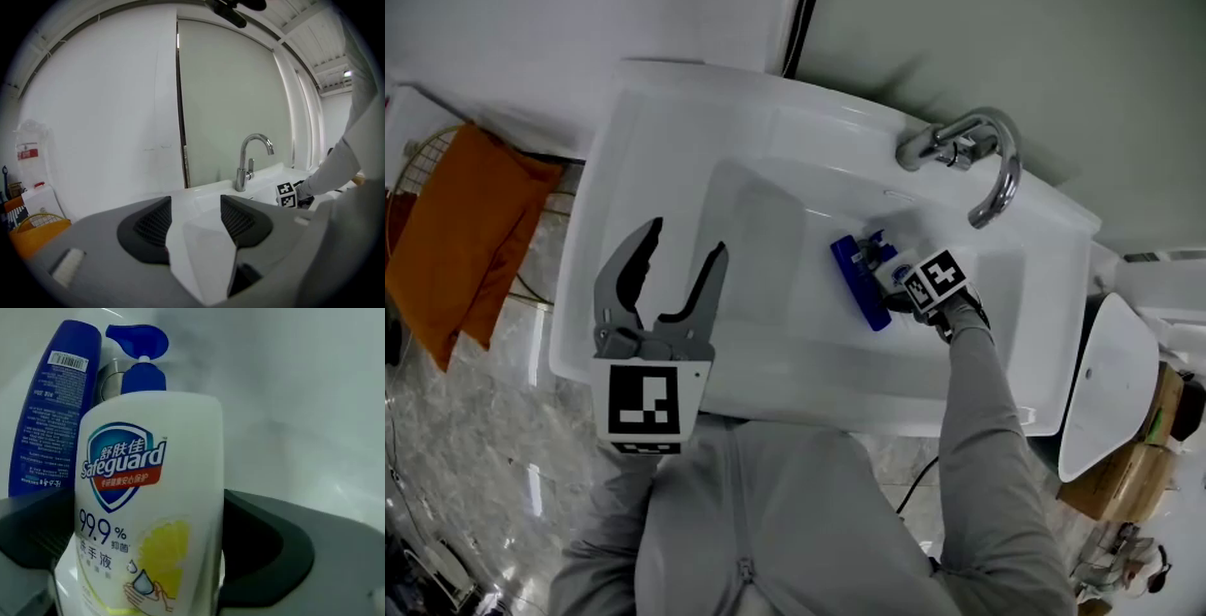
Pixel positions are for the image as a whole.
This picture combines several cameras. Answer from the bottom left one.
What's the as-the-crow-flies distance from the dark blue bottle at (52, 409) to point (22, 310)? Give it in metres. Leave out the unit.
0.21
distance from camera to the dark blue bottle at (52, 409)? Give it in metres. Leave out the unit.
0.08
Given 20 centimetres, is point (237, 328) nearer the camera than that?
yes
